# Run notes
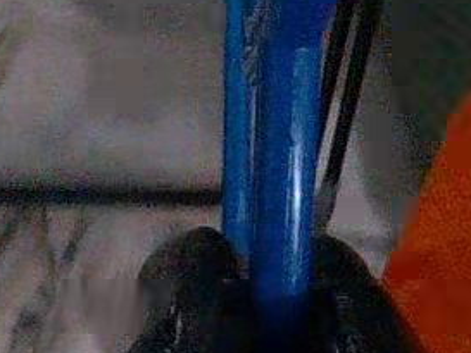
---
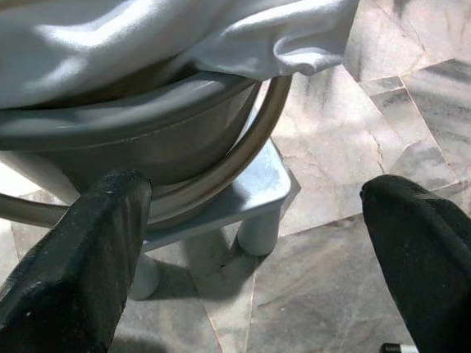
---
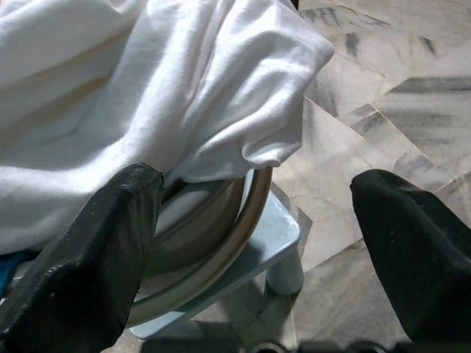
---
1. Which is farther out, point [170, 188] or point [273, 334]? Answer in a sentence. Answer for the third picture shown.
Of point [170, 188] and point [273, 334], the more remote from the camera is point [273, 334].
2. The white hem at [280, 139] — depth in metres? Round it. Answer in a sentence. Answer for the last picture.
The white hem at [280, 139] sits 0.16 m from the camera.
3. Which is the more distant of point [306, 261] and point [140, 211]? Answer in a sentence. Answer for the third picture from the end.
In terms of distance to the camera, between point [306, 261] and point [140, 211] the larger belongs to point [140, 211].
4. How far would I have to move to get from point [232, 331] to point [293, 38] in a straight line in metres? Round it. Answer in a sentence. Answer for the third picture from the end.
Measured point to point, point [232, 331] and point [293, 38] are 0.03 m apart.
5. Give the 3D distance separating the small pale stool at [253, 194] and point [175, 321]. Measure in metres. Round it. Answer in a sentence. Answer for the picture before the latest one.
The direct distance between the small pale stool at [253, 194] and point [175, 321] works out to 0.34 m.
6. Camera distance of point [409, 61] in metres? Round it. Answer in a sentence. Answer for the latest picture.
Point [409, 61] lies at roughly 1.04 m from the camera.
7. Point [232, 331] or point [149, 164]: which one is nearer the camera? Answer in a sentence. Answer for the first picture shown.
From the camera's viewpoint, the closer of point [232, 331] and point [149, 164] is point [232, 331].
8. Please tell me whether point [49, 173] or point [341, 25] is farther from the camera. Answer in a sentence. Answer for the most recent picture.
Of the two, point [49, 173] and point [341, 25], the farther is point [341, 25].
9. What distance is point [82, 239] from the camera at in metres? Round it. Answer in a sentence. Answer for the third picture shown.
The image puts point [82, 239] at a depth of 0.06 m.
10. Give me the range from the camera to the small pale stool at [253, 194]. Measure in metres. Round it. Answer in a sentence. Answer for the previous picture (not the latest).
The depth of the small pale stool at [253, 194] is 0.43 m.
